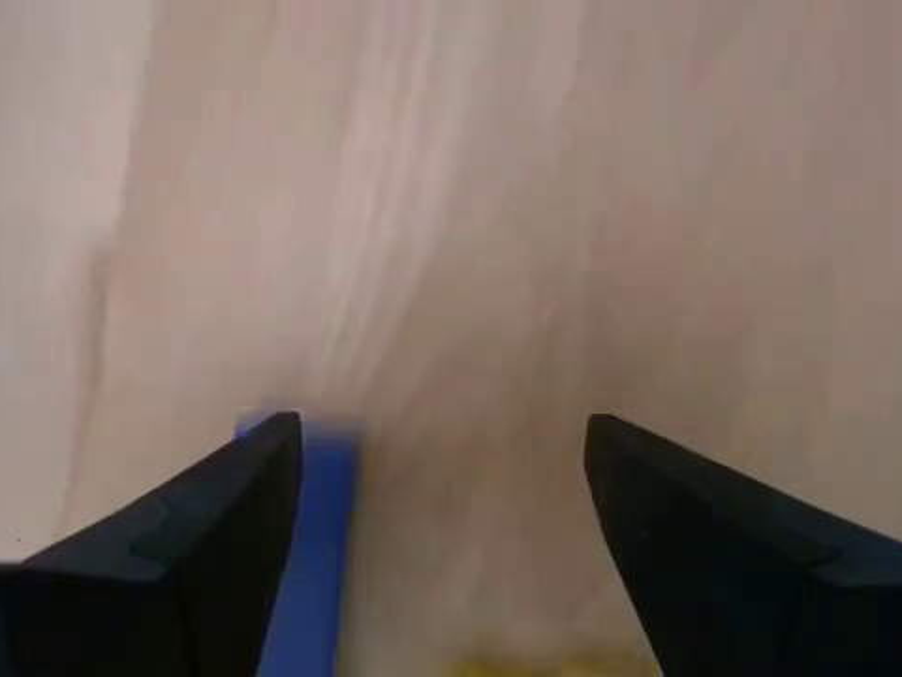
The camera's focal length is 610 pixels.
Please report the left/right offset of the blue bar block from the gripper.
29 mm to the left
Along the gripper's pointing direction, how far is the fingertip plane from the blue bar block?
9 mm
Figure out if the end effector must move up or down in its own image frame to point at the blue bar block.
down
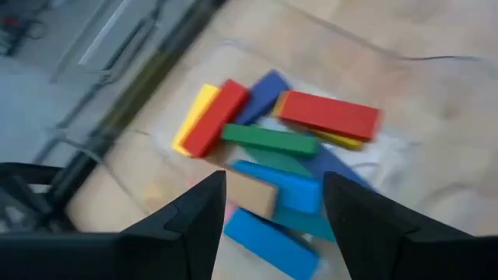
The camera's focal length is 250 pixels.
Please report the left/right offset of the red block at [220, 113] from the gripper.
37 mm to the left
Along the gripper's pointing direction, how far is the fingertip plane from the long blue block at [263, 239]?
56 mm
Figure out if the end effector must move up or down in its own image frame to point at the long blue block at [263, 239].
down
